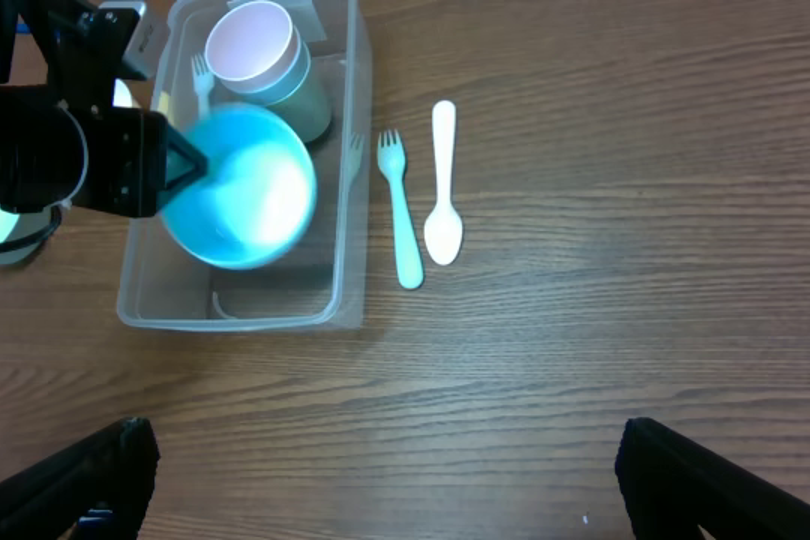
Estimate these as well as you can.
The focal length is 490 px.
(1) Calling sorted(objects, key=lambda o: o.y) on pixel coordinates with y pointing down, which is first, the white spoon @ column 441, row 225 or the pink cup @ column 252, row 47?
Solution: the pink cup
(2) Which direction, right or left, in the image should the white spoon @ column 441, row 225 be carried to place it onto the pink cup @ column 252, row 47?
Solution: left
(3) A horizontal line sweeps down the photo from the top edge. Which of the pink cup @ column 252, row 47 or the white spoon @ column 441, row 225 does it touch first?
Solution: the pink cup
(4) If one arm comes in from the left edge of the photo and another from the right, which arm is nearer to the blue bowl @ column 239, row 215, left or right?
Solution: left
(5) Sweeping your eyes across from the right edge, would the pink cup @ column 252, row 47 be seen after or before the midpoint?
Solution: after
